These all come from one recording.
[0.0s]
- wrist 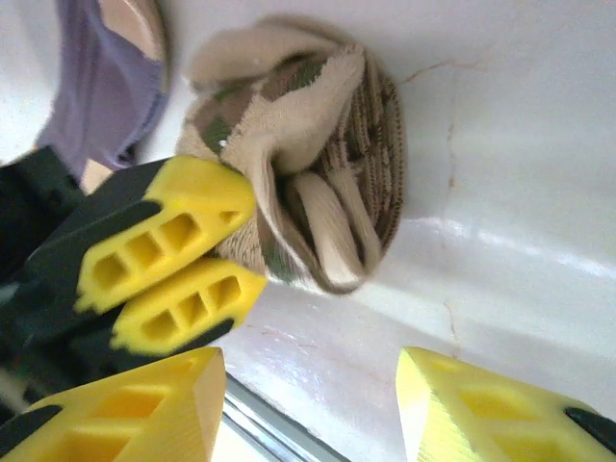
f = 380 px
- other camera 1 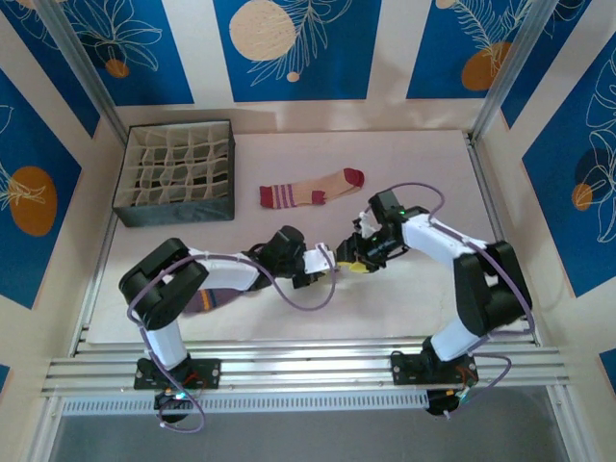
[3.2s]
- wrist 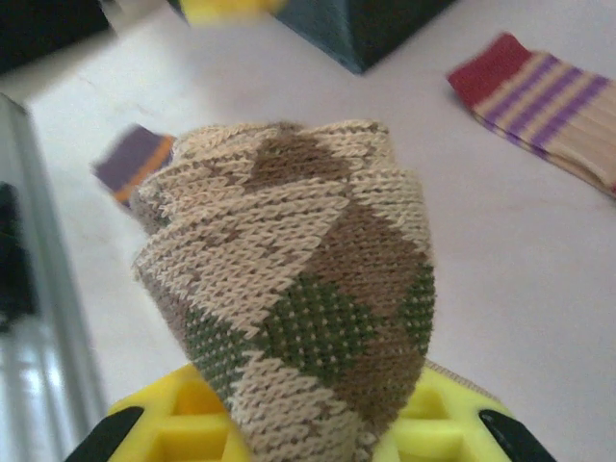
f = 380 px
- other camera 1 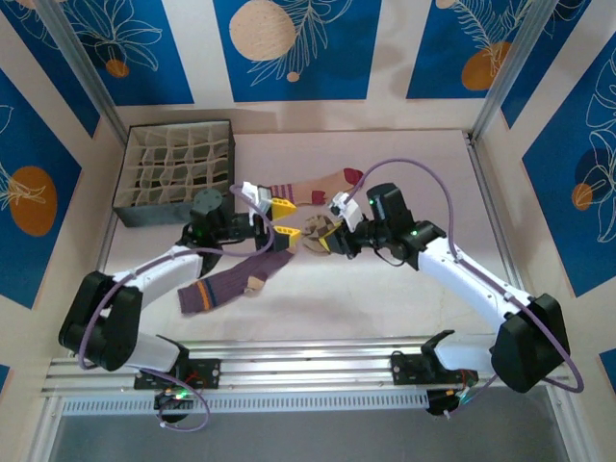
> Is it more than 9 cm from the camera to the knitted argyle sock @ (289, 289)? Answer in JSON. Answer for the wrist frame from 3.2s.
{"answer": false}
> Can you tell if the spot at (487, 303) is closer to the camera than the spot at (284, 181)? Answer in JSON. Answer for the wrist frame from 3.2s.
{"answer": false}
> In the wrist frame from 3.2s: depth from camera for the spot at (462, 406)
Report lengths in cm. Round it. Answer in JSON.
{"answer_cm": 6}
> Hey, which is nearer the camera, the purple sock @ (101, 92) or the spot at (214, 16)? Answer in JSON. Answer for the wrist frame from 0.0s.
{"answer": "spot at (214, 16)"}
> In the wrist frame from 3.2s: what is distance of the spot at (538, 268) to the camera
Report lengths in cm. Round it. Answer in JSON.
{"answer_cm": 26}
